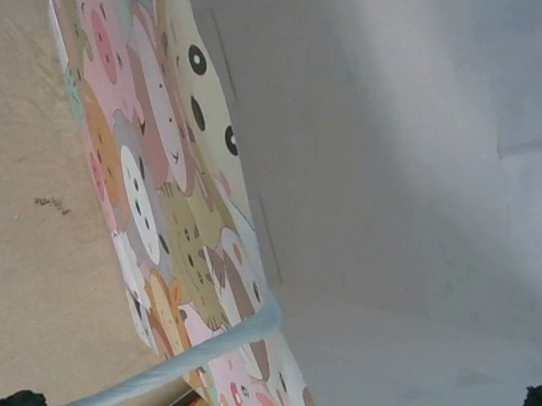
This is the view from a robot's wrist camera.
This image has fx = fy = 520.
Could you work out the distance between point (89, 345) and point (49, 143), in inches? ~5.2 inches
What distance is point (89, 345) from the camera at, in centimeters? ~33.7 centimeters
